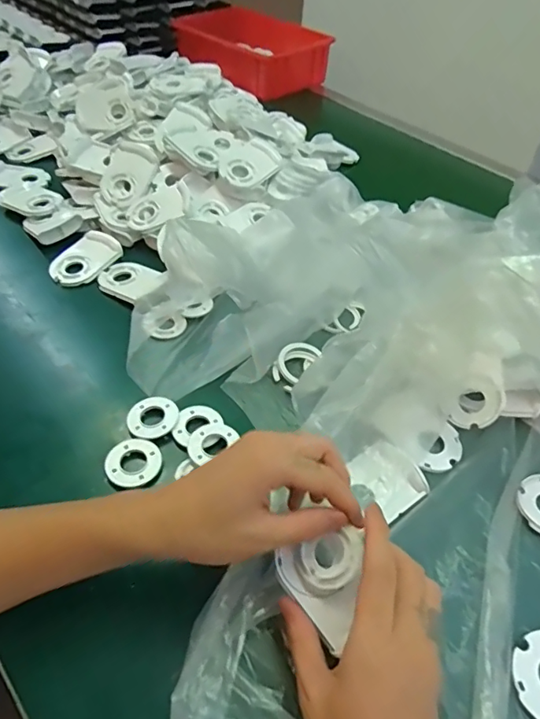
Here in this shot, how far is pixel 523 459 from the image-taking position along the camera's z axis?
0.437m

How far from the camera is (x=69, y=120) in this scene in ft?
2.472

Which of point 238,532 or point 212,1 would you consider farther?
point 212,1

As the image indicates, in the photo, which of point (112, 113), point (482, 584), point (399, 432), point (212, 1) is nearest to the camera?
point (482, 584)

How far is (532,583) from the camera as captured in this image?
0.371m

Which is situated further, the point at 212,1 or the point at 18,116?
the point at 212,1

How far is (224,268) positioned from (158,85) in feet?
1.669

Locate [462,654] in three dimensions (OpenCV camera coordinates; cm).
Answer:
(12.9, 19.8, 33.4)

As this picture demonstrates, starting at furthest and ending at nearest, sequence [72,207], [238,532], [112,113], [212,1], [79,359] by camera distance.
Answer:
[212,1]
[112,113]
[72,207]
[79,359]
[238,532]

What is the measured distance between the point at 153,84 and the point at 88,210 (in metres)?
0.271

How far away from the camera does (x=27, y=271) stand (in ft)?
1.900

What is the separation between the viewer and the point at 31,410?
1.439 ft

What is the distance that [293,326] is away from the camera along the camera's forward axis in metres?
0.522

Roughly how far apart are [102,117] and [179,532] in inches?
26.24

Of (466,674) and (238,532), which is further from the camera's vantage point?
(466,674)

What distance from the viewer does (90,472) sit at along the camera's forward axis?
0.404 m

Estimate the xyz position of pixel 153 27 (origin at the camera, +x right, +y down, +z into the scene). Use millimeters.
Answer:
(-262, -748, 1123)

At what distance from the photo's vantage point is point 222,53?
101.1 cm

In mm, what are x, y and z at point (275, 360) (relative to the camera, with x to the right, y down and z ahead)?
(6, 1, 498)

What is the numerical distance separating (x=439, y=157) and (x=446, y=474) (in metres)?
0.869

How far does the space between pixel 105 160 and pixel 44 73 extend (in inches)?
12.21

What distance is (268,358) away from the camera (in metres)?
0.498

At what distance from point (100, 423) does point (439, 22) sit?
1716mm
